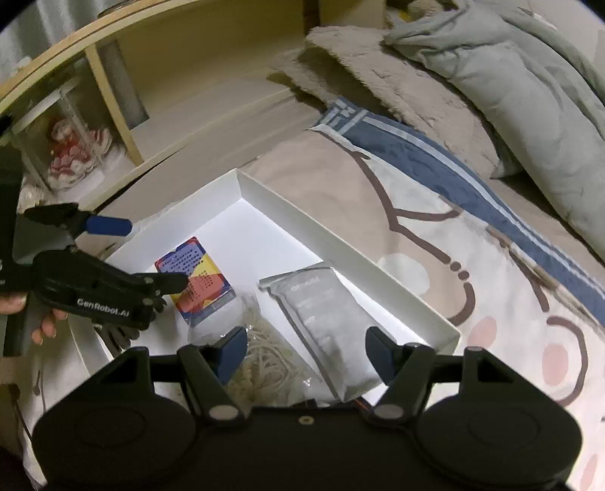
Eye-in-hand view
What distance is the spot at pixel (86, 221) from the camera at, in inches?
7.9
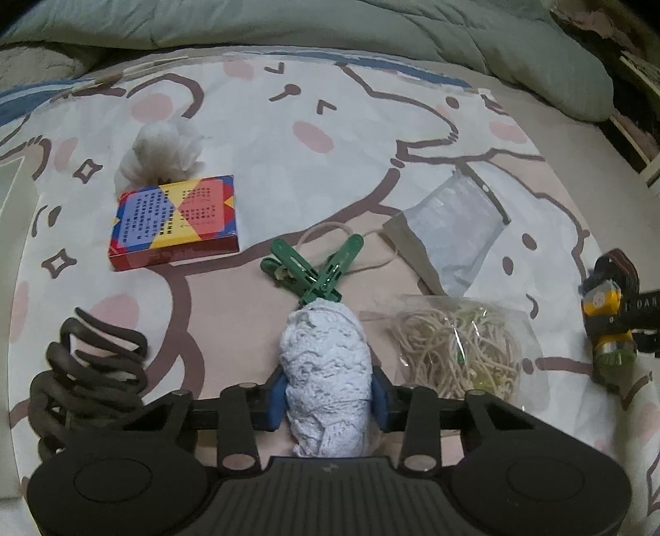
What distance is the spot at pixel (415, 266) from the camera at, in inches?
8.4
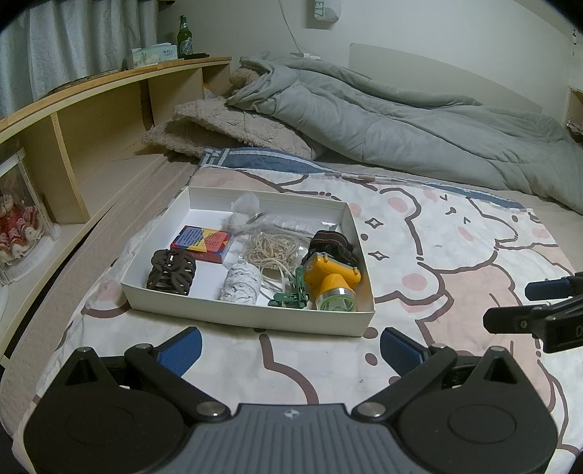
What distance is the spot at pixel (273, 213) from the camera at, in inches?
20.4
